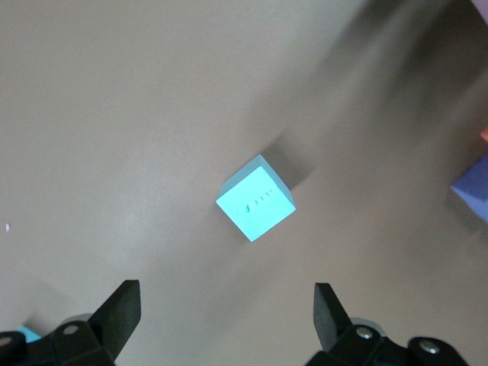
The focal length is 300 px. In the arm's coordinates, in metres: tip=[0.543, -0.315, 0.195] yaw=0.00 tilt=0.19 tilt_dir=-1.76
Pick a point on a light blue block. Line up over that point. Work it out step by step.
Light blue block: at (255, 198)
Where the gripper would land: (241, 209)
Error right in the picture ≈ 0.015 m
Error up in the picture ≈ 0.012 m
Picture right, in the arm's axes = (cos(yaw), sin(yaw)) = (cos(0.00), sin(0.00)) = (1.000, 0.000)
Picture up, in the arm's axes = (-sin(yaw), cos(yaw)) = (0.000, 1.000)
Move = error right * picture right + error up * picture up = 0.015 * (1.000, 0.000) + 0.012 * (0.000, 1.000) = (0.015, 0.012) m
New position = tip + move = (0.543, -0.315) + (0.015, 0.012) = (0.558, -0.303) m
Length of the move = sqrt(0.015^2 + 0.012^2) = 0.019 m
Already lined up (within 0.02 m)? 0.019 < 0.02, so yes
